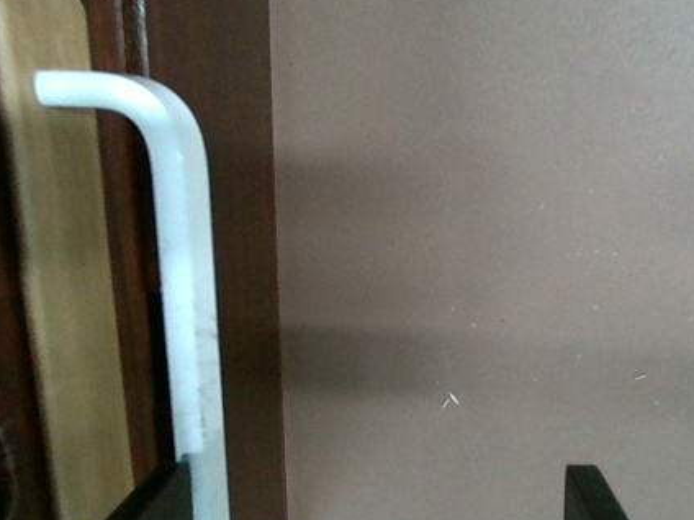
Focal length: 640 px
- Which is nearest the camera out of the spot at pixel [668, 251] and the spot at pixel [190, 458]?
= spot at pixel [190, 458]
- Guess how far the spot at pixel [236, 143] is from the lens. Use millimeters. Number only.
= 246
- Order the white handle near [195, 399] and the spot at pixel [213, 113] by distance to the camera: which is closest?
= white handle near [195, 399]
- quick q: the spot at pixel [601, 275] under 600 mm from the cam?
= yes
